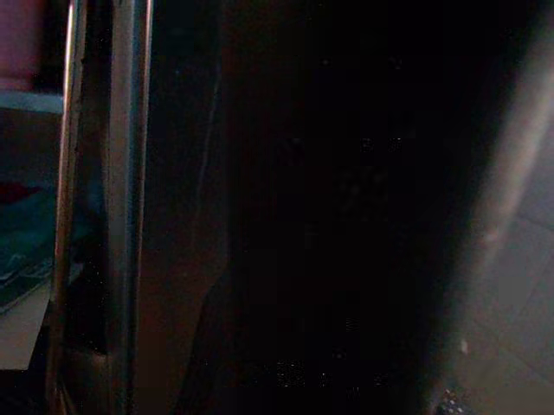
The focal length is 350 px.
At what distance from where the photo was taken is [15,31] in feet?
1.210

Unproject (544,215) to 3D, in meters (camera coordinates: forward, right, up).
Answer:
(0.543, 0.417, -0.021)

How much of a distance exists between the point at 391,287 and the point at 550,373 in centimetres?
62.5

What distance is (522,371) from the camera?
0.565 meters

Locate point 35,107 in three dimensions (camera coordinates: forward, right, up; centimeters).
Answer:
(40.6, -28.2, 11.1)

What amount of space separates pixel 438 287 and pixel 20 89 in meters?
0.471

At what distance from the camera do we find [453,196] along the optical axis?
0.127 m

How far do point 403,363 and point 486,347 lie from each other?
629 mm

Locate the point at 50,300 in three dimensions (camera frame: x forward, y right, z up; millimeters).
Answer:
(509, -331, -144)

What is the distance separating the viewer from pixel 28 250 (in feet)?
1.754

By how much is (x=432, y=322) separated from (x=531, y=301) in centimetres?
55.0

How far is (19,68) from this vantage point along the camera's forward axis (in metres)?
0.391

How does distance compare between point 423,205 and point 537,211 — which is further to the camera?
point 537,211

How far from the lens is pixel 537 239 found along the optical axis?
54.9cm

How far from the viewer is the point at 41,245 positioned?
21.67 inches

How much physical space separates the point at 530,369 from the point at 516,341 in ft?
0.142

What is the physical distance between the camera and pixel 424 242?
116 millimetres

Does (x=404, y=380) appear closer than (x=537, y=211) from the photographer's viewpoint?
Yes

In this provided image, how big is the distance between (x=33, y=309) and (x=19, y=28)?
365 millimetres

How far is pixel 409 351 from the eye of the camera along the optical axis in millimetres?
117

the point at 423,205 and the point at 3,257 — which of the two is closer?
the point at 423,205
